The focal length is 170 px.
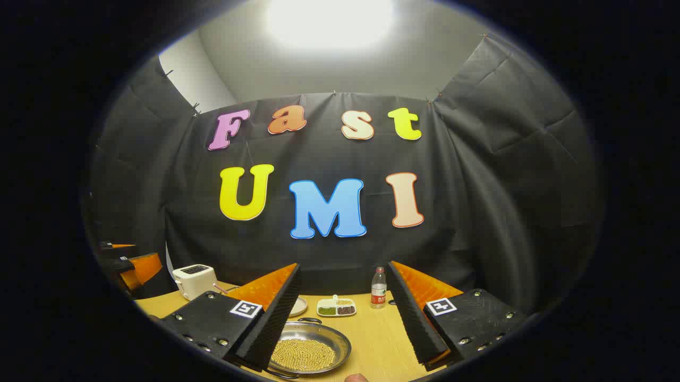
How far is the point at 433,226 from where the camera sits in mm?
760

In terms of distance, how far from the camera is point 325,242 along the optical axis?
0.748 m

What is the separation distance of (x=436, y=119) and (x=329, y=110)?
666 millimetres

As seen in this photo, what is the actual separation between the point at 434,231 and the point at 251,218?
92.3 cm

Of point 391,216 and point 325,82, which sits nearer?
point 391,216

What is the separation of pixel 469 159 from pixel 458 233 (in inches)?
17.19

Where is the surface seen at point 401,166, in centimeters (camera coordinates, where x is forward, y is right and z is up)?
(81.5, 30.7, 16.6)

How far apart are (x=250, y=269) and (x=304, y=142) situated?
80.0 centimetres

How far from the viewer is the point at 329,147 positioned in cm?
83.1

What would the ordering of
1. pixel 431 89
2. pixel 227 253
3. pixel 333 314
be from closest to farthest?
pixel 333 314 < pixel 227 253 < pixel 431 89

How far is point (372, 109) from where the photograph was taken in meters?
0.894

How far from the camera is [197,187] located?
27.66 inches

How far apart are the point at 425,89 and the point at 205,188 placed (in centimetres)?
269.7

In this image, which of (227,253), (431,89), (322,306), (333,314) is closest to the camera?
(333,314)

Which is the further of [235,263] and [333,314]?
[235,263]

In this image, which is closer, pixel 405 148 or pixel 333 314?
pixel 333 314

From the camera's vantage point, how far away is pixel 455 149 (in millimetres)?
774

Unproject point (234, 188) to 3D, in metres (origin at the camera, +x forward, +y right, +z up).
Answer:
(0.770, -0.559, 0.039)

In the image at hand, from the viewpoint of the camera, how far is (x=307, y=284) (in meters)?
0.710

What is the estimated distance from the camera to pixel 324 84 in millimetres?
1834

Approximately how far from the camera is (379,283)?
56.5cm

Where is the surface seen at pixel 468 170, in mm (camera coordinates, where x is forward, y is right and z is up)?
(690, 649, 143)

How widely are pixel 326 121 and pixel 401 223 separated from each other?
724 millimetres
